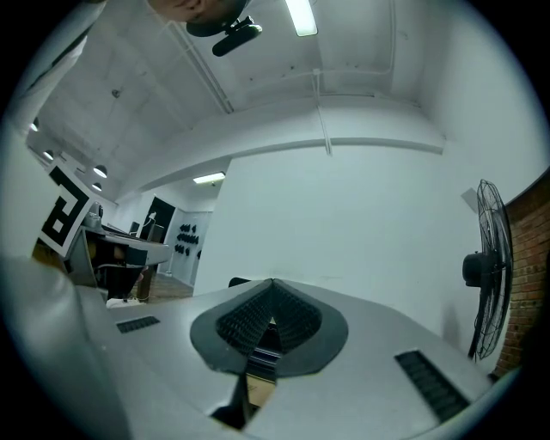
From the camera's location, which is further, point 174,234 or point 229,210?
point 174,234

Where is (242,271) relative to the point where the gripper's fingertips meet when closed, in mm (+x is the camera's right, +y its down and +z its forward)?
(-212, 313, 726)

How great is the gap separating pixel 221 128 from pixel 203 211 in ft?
9.60

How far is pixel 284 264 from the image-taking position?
771 millimetres

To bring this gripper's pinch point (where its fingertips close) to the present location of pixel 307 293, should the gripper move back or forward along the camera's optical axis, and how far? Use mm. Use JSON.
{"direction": "back", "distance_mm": 24}

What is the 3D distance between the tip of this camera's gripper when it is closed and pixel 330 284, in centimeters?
70.6

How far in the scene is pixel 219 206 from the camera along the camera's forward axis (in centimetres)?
112.7

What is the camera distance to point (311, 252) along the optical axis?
75.0cm

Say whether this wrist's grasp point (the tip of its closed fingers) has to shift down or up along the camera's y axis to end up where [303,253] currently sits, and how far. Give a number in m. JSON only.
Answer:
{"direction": "down", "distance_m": 0.164}

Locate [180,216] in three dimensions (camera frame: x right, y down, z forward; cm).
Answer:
(-340.9, -4.7, 405.7)

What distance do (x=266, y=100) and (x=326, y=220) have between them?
6.718ft

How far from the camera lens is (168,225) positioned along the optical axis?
3.79m

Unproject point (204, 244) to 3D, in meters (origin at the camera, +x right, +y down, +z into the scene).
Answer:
(-0.598, 0.231, 1.019)

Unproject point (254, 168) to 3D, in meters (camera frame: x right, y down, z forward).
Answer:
(-0.191, -0.468, 1.174)

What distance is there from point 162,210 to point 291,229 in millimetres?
4762

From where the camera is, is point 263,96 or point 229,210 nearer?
point 229,210

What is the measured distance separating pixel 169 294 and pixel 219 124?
3.48 meters

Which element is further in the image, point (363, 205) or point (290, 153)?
point (290, 153)

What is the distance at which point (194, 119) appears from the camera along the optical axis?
2.13 meters

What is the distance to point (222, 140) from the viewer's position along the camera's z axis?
1532mm

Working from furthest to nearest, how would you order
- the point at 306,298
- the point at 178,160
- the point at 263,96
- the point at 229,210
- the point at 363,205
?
1. the point at 178,160
2. the point at 263,96
3. the point at 229,210
4. the point at 363,205
5. the point at 306,298

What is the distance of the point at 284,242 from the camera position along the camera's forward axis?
824 millimetres

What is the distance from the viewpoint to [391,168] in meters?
0.77

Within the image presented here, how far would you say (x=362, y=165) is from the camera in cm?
85.3

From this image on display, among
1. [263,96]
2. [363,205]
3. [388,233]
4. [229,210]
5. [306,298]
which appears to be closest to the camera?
[306,298]

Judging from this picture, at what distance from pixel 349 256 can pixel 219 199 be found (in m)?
1.14

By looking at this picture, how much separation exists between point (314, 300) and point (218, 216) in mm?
1141
